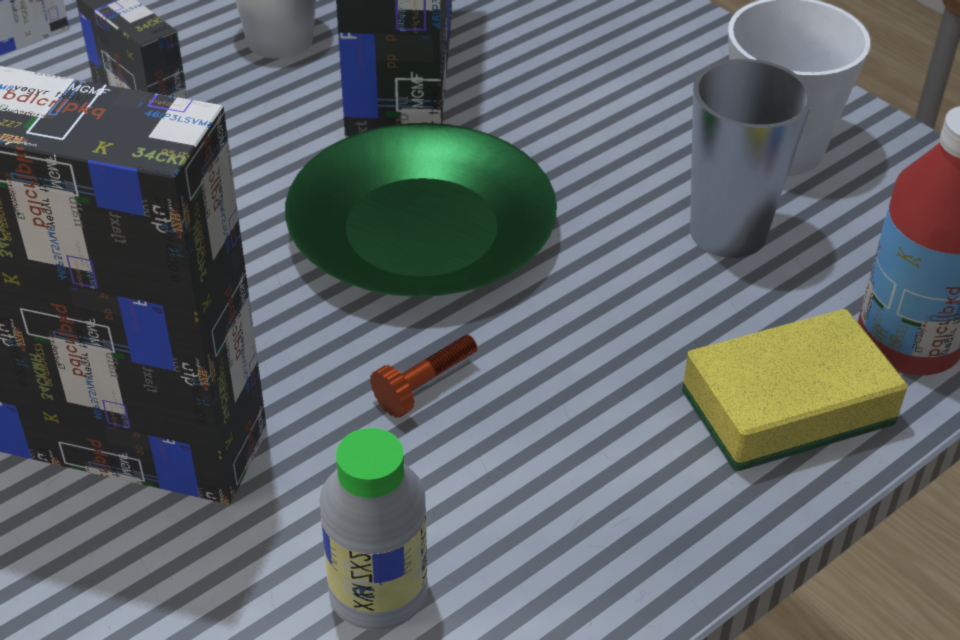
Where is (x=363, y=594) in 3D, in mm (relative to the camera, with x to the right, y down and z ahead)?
(-54, 128, 676)

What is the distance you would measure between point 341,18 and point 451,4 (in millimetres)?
179

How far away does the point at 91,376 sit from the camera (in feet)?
2.316

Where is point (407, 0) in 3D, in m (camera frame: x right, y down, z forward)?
(-0.045, -0.199, 0.902)

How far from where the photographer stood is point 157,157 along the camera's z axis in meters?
0.608

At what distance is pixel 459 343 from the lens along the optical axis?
81.0 centimetres

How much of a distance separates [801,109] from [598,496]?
0.264 meters

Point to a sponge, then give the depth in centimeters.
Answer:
(792, 389), 77.0 centimeters

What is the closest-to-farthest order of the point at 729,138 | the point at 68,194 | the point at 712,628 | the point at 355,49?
the point at 68,194 → the point at 712,628 → the point at 729,138 → the point at 355,49

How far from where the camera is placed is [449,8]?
1.042 metres

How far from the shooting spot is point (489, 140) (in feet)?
3.092

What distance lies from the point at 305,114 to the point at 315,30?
104 millimetres

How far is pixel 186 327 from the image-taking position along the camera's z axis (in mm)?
662

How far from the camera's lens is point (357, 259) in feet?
2.883

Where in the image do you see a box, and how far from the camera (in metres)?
(131,47), 0.921 metres

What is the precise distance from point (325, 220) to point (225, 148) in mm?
252

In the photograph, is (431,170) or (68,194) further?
(431,170)

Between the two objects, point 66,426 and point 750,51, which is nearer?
point 66,426

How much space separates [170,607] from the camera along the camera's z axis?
0.704 metres
